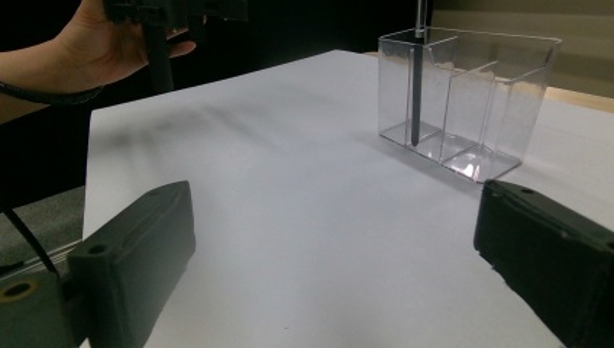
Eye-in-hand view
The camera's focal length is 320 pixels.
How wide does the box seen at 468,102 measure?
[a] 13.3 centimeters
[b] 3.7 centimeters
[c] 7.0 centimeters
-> a
